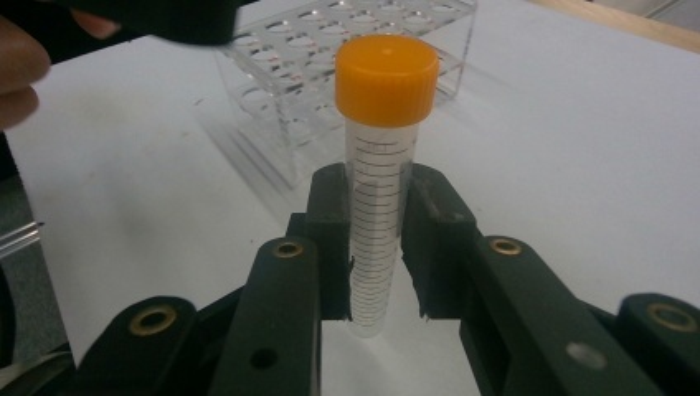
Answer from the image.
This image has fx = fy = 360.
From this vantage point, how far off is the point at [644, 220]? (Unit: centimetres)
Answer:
Roughly 20.3 centimetres.
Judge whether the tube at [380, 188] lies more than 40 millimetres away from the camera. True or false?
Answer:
true
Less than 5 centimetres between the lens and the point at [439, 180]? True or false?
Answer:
false
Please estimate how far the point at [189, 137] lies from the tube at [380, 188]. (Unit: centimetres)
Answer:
The distance is about 22.7 centimetres.
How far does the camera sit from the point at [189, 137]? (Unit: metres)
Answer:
Looks like 0.266 metres.
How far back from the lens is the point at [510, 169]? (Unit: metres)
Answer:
I'd estimate 0.233 metres.
